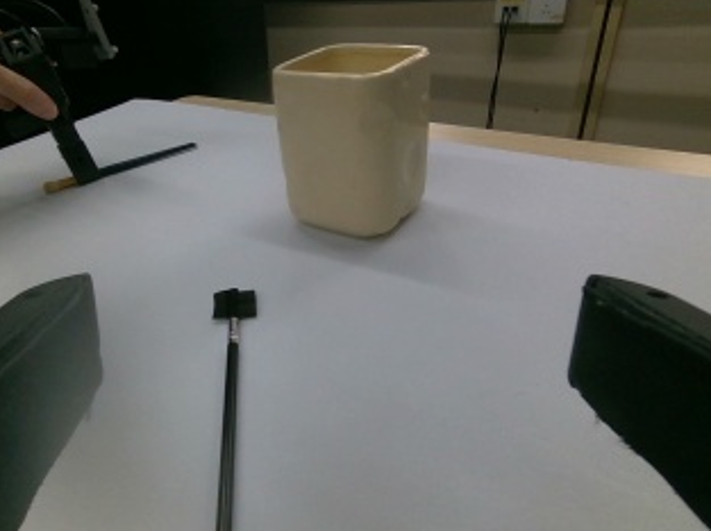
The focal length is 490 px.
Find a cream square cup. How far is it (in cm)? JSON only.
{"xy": [353, 87], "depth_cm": 27.7}
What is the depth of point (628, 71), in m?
1.258
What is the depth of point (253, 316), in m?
0.282
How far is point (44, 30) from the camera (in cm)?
40.2
